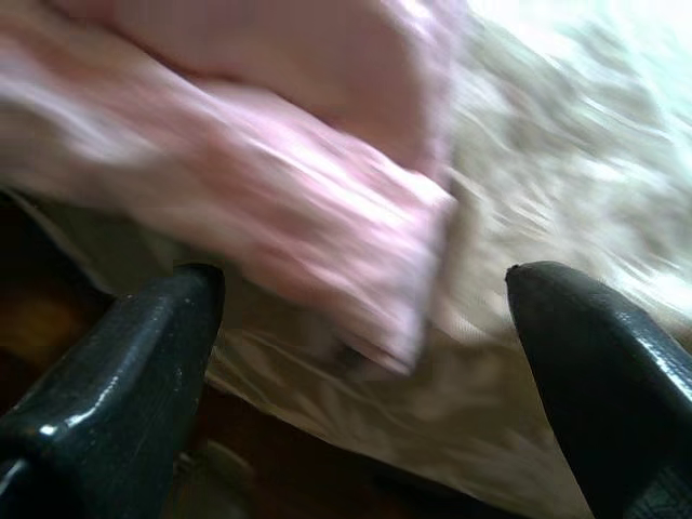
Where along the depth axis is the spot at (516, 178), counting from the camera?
6.3 in or so.
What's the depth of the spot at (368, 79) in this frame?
It's 4.1 in away.
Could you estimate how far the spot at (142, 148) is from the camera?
It's 3.5 in away.
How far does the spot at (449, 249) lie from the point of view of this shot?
It's 6.1 in away.
